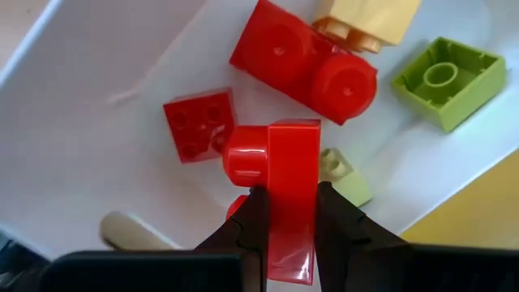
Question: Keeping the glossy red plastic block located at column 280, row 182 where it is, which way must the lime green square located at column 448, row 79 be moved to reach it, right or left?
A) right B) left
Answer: B

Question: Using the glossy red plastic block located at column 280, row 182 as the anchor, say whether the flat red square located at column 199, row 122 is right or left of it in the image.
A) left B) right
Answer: A

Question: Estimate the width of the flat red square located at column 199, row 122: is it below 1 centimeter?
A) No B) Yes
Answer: A

